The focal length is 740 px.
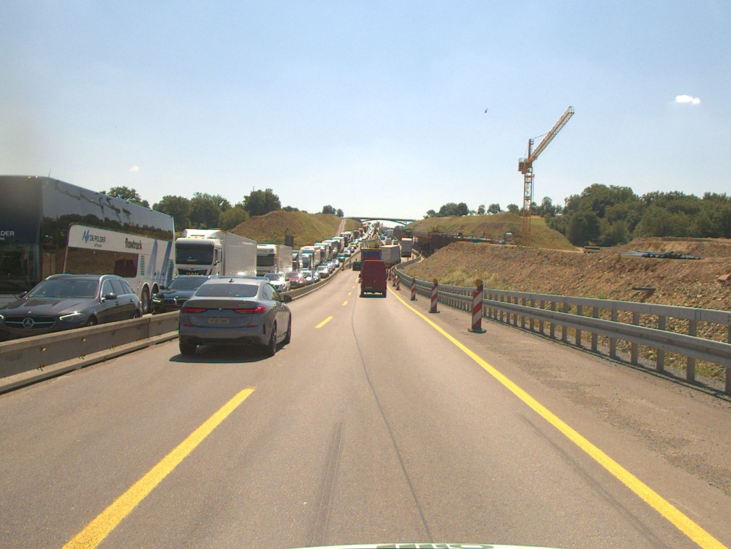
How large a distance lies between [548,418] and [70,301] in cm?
1075

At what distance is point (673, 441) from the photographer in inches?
280

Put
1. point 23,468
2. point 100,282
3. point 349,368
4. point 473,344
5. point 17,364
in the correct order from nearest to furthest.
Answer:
point 23,468 → point 17,364 → point 349,368 → point 100,282 → point 473,344

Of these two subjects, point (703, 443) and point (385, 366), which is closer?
point (703, 443)

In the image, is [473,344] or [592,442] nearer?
[592,442]

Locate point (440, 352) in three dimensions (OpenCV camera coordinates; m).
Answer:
(1.61, 1.58, 15.75)

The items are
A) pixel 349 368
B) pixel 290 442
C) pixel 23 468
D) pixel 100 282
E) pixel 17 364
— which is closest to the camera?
pixel 23 468

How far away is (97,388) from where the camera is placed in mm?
10203

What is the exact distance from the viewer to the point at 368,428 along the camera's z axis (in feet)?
24.5

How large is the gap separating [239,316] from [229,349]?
619 mm

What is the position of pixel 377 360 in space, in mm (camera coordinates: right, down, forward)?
(220, 1544, 13873)

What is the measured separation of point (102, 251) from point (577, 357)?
1540 centimetres

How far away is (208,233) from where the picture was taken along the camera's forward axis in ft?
145

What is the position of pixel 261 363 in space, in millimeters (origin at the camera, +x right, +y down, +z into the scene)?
(-1872, 1515, 13341)

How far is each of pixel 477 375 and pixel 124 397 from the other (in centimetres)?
541

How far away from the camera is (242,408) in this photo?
867cm

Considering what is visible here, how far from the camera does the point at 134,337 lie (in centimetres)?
1482

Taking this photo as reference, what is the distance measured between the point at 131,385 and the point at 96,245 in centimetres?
1365

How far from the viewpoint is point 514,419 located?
26.6ft

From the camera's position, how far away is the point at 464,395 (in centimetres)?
983

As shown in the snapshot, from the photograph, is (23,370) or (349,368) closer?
(23,370)

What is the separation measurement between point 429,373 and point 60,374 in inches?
221

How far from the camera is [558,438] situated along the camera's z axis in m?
7.17
